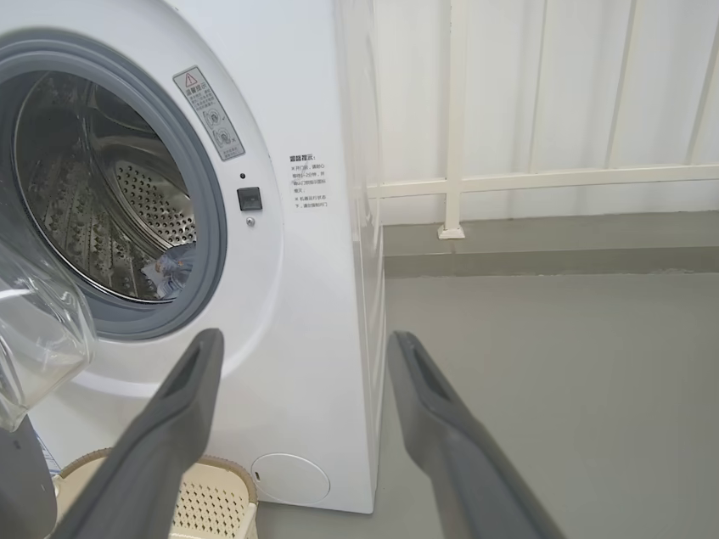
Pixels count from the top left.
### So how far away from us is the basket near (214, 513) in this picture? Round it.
The depth is 52 cm.

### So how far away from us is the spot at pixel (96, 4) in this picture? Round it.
The depth is 34 cm.

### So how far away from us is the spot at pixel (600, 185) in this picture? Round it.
The depth is 139 cm.

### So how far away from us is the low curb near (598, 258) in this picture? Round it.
The depth is 121 cm.

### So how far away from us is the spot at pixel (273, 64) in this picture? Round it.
The depth is 34 cm.

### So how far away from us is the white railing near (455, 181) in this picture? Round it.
The depth is 132 cm.

